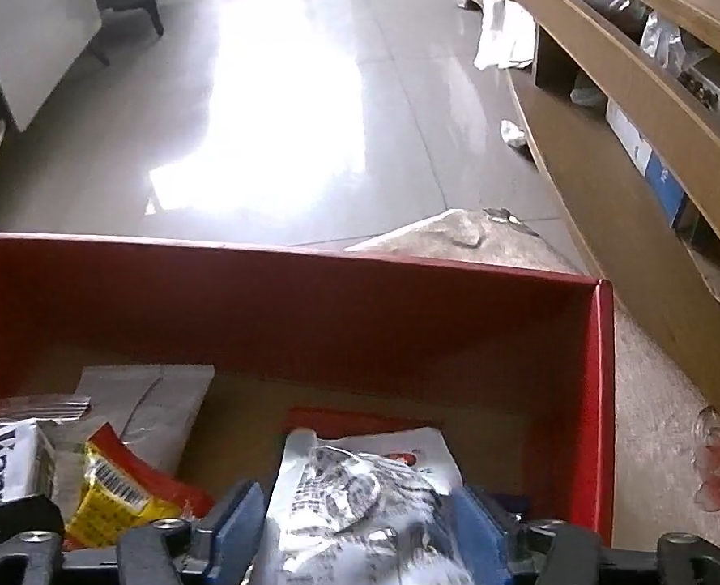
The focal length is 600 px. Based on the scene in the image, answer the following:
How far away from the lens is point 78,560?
0.263 ft

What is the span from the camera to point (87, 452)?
185 mm

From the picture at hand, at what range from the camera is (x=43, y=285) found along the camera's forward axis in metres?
0.256

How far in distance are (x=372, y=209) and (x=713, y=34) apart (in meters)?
0.561

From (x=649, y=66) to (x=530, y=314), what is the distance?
1.049 ft

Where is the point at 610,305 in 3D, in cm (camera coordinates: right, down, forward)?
(7.9, 0.3, 18.1)

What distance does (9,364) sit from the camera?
267 mm

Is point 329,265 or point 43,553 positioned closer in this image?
point 43,553

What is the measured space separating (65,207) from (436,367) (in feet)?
2.858

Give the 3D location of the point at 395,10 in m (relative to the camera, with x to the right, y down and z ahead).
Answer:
(0.090, -0.736, 1.456)

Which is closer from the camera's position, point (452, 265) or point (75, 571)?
point (75, 571)

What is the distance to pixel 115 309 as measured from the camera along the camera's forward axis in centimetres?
25.3

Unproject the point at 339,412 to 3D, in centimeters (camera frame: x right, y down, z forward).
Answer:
(-0.8, 4.7, 23.7)

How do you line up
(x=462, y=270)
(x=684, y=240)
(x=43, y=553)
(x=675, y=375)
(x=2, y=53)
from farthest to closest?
(x=2, y=53) > (x=684, y=240) > (x=675, y=375) > (x=462, y=270) > (x=43, y=553)

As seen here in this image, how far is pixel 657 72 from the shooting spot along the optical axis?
1.307 feet

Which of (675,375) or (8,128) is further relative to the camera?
(8,128)

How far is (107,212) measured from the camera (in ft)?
2.890

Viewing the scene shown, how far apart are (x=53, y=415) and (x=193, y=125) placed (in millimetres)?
951

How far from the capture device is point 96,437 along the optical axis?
19.2 centimetres

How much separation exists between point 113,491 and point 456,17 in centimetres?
147.3

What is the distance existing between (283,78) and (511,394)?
1081 mm

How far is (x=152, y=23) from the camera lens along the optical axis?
1484 millimetres

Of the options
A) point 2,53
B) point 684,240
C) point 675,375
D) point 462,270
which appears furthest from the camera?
point 2,53
